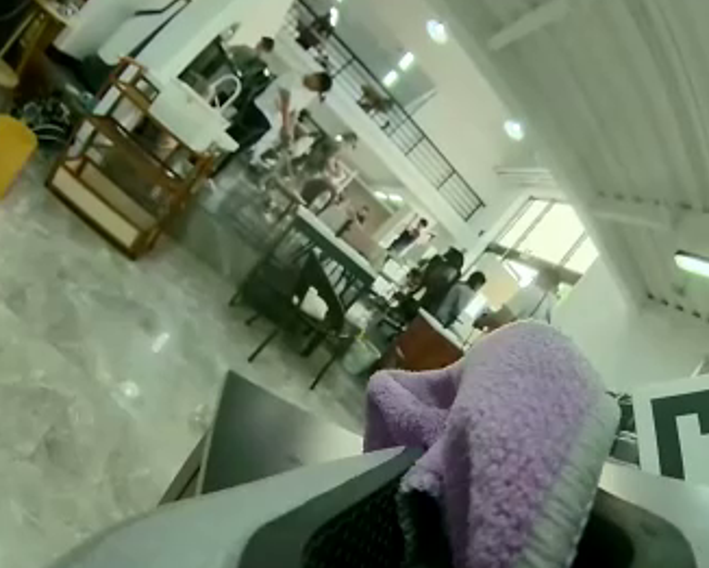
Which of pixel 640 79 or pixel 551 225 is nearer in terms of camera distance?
pixel 640 79

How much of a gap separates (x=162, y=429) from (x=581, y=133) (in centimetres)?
339.4

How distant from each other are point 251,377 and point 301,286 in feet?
1.841

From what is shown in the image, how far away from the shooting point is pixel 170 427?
111.2cm

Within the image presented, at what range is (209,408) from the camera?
4.376ft

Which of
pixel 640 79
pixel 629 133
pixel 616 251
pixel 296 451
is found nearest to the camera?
pixel 296 451

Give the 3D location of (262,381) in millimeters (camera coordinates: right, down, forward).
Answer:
(-502, 512, 1768)

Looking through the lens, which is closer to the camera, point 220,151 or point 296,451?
point 296,451

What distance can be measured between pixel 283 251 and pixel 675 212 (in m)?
3.193

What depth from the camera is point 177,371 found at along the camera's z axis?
54.29 inches

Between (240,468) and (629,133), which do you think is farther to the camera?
(629,133)

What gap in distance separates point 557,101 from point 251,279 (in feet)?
9.254

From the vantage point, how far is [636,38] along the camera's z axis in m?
1.189

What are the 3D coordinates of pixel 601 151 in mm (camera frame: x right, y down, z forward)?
(2084, -1207, 2218)

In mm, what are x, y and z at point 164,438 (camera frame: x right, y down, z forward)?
(-665, 506, 1056)

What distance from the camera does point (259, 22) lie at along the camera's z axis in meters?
3.967

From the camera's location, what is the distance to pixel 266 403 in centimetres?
30.3

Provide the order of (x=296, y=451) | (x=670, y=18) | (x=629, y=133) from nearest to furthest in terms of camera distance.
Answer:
(x=296, y=451) < (x=670, y=18) < (x=629, y=133)

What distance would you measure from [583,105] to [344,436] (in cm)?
291.2

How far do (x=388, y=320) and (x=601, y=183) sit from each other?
2596 millimetres

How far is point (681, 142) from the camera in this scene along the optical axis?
4.623 ft

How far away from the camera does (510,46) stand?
2136mm

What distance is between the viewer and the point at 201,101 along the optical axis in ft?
5.093
